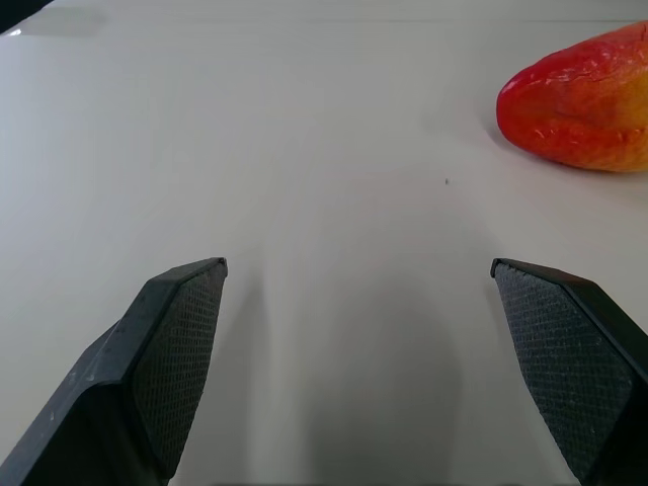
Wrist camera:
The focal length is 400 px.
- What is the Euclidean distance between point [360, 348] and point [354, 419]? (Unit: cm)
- 1.9 cm
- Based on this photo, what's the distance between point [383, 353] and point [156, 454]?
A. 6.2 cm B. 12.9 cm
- A
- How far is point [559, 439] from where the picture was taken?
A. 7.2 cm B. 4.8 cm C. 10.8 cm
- A
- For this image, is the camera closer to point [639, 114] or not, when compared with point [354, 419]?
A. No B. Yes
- A
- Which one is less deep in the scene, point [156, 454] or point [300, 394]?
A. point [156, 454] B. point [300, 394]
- A
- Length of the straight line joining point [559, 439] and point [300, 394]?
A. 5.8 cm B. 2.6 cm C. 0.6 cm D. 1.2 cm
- A
